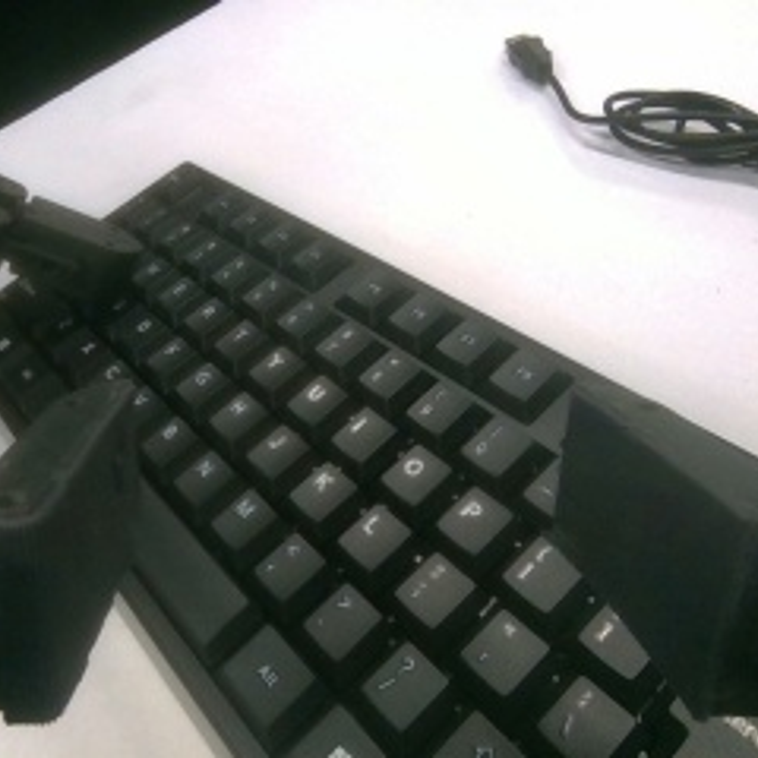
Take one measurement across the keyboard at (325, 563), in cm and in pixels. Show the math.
Physical size ≈ 13.0 cm
Edge pixels: (170, 668), (602, 376)
Apparent size = √((602 - 170)² + (668 - 376)²) = 521 px
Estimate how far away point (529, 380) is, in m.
0.178
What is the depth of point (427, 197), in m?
0.280
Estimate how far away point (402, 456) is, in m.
0.178
